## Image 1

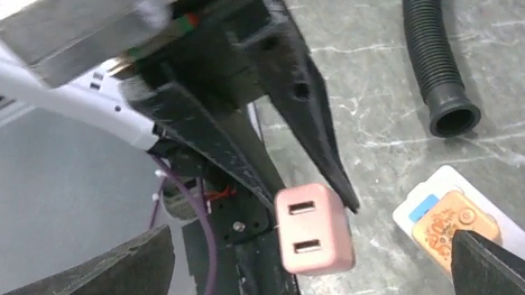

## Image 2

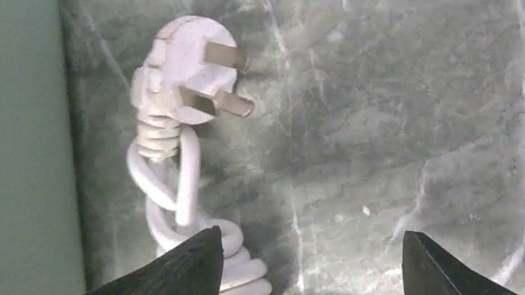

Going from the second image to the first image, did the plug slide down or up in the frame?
Down.

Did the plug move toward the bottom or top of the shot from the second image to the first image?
Bottom.

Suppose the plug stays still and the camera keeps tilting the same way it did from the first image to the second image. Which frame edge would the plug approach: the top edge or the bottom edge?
The top edge.

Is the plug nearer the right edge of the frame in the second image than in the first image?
No.

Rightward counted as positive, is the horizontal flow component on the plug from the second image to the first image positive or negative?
Positive.

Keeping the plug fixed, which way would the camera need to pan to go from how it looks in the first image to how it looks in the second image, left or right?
Right.

